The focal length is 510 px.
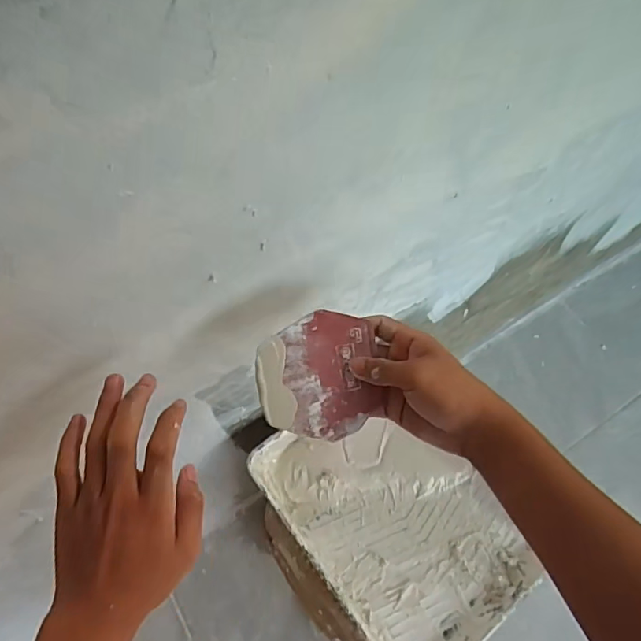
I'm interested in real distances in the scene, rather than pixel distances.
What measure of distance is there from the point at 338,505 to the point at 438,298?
32.8cm

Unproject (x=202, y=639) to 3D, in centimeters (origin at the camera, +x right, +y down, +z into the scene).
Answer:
(-23.6, 64.1, 102.2)

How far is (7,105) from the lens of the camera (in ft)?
0.666

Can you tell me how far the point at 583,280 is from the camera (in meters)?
1.299

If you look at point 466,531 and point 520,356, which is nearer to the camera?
point 466,531

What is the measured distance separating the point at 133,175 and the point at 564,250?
2.850ft

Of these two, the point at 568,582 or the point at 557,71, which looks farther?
the point at 557,71

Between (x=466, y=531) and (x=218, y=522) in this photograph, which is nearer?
(x=466, y=531)

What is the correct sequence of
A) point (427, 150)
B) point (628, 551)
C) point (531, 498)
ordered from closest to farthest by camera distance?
1. point (628, 551)
2. point (531, 498)
3. point (427, 150)

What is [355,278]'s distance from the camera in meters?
0.538

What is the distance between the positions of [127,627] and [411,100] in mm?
383

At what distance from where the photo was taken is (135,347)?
396mm

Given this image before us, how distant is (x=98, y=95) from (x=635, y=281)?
4.683ft

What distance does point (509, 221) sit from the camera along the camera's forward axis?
63.7cm

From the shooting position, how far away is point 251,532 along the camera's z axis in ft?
3.674

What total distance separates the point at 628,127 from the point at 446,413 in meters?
0.495

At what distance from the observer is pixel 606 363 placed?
1.244 meters

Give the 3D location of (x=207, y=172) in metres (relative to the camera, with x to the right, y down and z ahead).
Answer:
(-0.065, -0.085, 0.294)

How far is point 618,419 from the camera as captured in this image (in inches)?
47.08

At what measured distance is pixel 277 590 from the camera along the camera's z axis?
1074 mm

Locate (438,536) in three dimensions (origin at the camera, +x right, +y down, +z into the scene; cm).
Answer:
(15.8, 29.1, 68.5)

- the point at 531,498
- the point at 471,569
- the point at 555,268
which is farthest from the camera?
the point at 555,268

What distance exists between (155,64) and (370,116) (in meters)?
0.152
